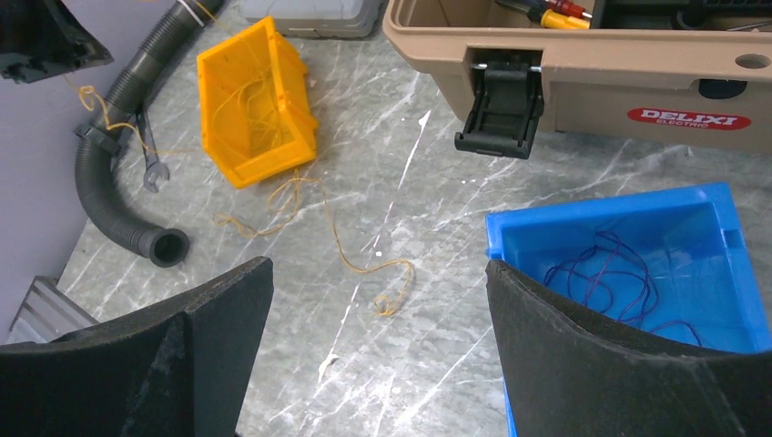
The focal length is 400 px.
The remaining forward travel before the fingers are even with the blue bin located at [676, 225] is 100 mm.
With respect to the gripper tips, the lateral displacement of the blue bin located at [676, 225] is 215 mm right.
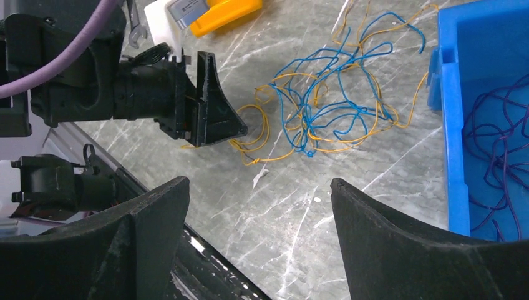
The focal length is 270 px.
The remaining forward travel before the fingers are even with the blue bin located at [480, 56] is 121 mm.
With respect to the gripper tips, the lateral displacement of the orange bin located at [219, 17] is 70 mm left.
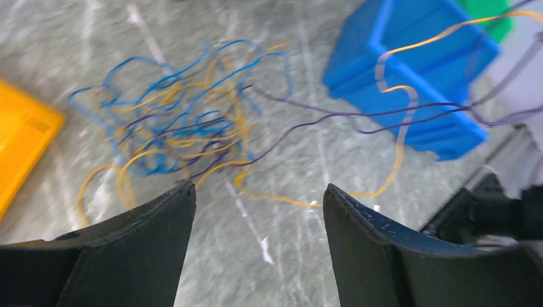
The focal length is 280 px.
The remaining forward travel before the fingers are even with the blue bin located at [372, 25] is 213 mm.
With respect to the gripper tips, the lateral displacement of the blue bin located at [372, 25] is 112 mm right.
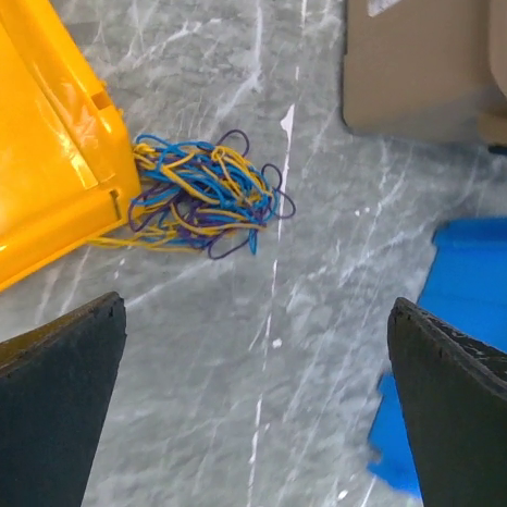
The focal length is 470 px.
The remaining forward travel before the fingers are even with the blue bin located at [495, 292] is 115 mm.
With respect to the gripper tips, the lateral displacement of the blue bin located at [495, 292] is 168 mm right.
